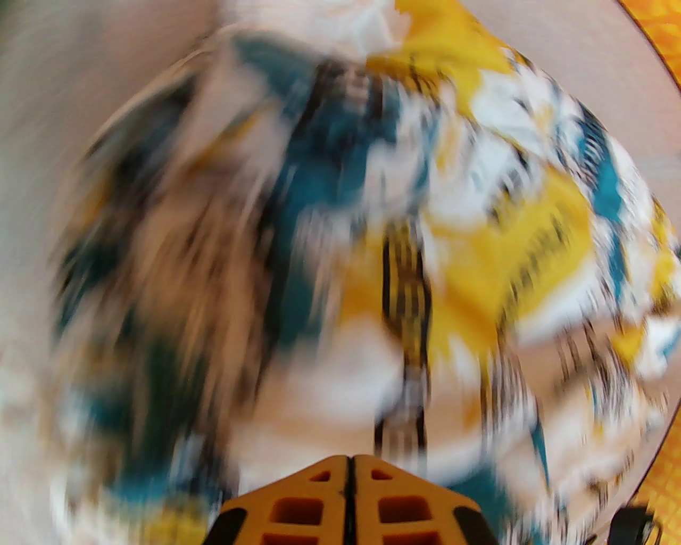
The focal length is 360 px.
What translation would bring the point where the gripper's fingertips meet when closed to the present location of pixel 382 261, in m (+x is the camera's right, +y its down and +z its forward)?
(0.021, -0.054, 0.045)

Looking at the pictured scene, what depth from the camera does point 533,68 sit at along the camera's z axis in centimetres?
14.6

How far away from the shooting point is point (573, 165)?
16.6cm

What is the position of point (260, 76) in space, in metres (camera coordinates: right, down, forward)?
(-0.029, -0.075, 0.110)

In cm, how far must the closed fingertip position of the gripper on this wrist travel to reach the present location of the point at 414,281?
7.7

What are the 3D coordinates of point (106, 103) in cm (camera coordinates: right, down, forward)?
(-8.4, -6.5, 9.3)

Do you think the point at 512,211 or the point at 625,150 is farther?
the point at 625,150

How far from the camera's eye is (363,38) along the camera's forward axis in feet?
0.384

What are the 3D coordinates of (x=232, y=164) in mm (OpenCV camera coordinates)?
(-37, -41, 114)

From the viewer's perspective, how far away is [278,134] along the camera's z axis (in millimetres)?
117

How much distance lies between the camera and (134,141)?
10.1cm

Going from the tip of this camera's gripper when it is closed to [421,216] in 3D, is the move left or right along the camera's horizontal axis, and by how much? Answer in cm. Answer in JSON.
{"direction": "right", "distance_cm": 3.8}

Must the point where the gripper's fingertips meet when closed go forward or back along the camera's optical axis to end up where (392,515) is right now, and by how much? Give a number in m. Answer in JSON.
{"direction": "back", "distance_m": 0.021}

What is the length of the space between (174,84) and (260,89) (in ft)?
0.105

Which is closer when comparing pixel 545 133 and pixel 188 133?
pixel 188 133

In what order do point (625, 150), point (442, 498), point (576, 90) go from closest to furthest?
point (442, 498)
point (576, 90)
point (625, 150)

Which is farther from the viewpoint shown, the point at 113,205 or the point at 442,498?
the point at 113,205

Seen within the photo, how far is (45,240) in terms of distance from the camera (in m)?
0.095

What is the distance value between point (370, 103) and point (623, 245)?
0.213 metres

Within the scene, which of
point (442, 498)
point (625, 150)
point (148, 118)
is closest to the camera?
point (442, 498)

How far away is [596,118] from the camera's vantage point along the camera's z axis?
16.9 cm

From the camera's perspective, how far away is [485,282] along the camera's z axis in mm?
157

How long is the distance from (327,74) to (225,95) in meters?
0.039

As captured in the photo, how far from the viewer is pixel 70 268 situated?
0.101 m

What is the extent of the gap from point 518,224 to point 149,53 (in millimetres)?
177

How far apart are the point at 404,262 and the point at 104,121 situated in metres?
0.129

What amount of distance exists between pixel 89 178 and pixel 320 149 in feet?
0.284
